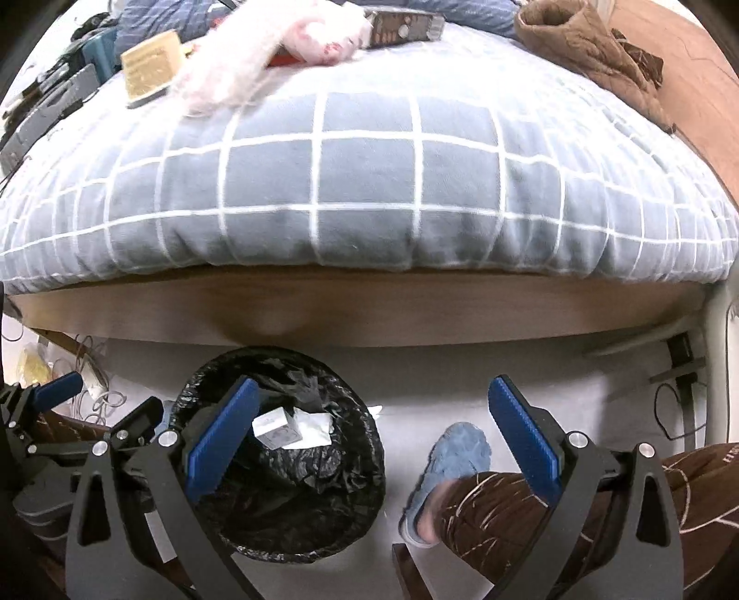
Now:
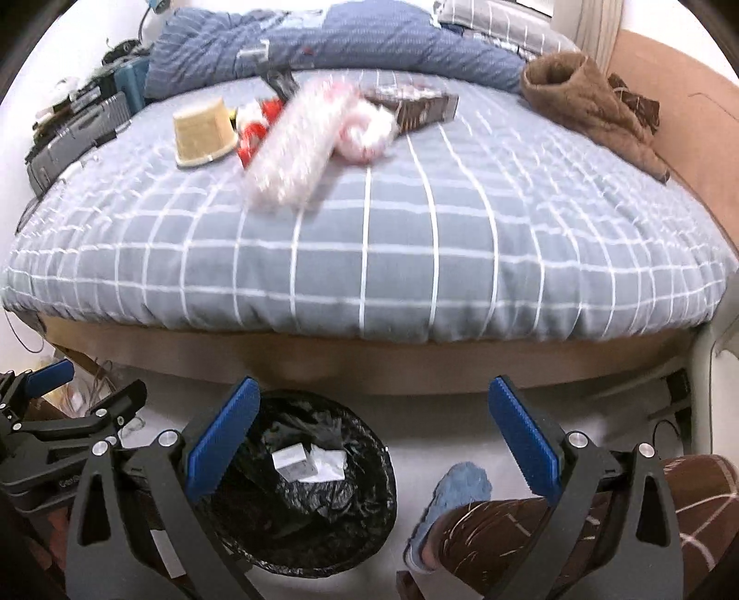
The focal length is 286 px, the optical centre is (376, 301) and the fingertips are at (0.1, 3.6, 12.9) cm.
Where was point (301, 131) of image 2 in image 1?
[245, 25]
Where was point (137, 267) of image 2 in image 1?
[69, 212]
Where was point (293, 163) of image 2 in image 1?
[234, 57]
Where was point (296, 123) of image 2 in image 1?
[241, 21]
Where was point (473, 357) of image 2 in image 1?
[471, 299]
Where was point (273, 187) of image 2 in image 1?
[208, 86]
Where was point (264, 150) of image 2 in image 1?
[201, 50]
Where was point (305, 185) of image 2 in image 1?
[248, 80]
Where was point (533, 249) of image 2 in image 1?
[548, 151]
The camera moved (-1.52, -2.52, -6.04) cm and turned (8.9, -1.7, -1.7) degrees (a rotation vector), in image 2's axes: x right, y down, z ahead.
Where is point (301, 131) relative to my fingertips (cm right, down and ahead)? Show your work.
Same point in image 1: (245, 25)
Lens distortion: too large to triangulate
Depth by eye ≈ 18.7 cm
Right of the camera ≈ -5.8 cm
Down from the camera ≈ -13.2 cm
From the fingertips = (right, down, depth) - fingertips = (-5.8, -13.2, 18.7) - (0.1, 3.6, 12.9) = (-5.9, -16.8, 5.8) cm
If I closed now, would that point be between the fingertips? no
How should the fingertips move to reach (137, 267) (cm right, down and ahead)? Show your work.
Same point in image 1: (69, 212)
Lens distortion: too large to triangulate
Depth by eye ≈ 18.6 cm
Right of the camera ≈ -21.2 cm
Down from the camera ≈ -3.1 cm
From the fingertips = (right, down, depth) - fingertips = (-21.2, -3.1, 18.6) - (0.1, 3.6, 12.9) = (-21.3, -6.7, 5.7) cm
If I closed now, would that point be between the fingertips? no
